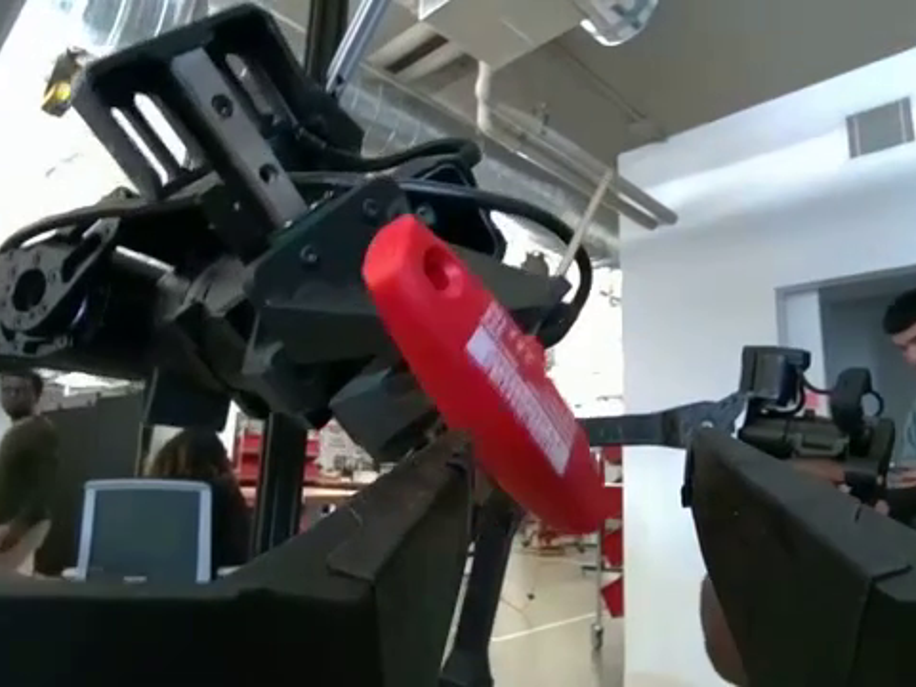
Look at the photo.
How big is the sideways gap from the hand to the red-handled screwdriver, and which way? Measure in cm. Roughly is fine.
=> 2 cm left
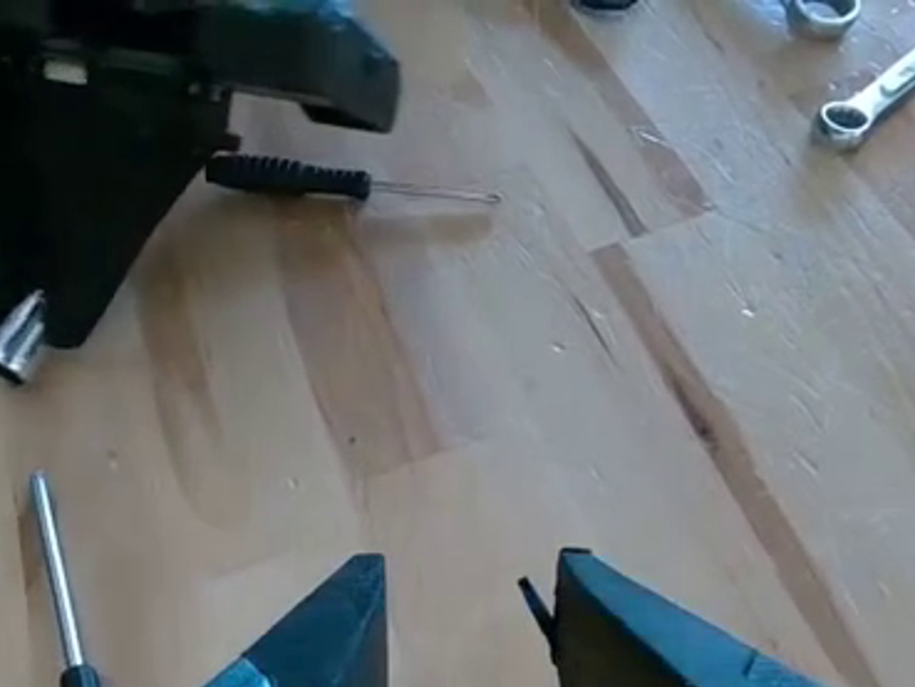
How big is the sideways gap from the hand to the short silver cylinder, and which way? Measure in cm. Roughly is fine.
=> 13 cm left
